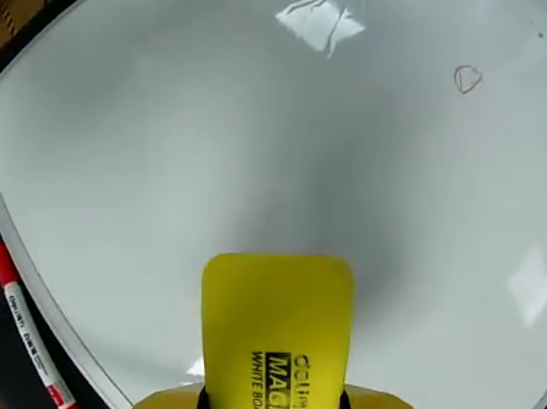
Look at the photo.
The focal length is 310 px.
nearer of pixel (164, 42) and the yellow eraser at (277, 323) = the yellow eraser at (277, 323)
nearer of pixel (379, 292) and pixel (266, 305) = pixel (266, 305)
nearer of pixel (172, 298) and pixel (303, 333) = pixel (303, 333)
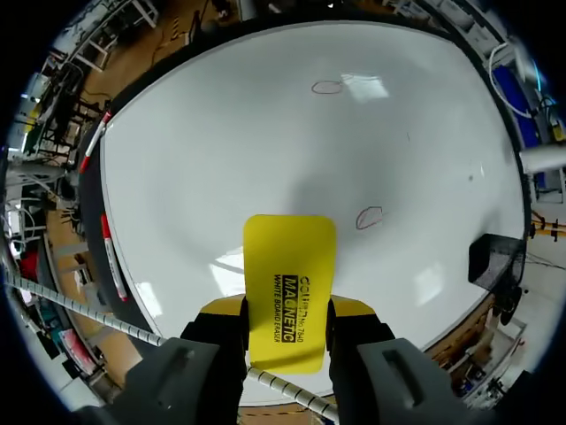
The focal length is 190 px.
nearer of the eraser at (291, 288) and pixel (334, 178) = the eraser at (291, 288)
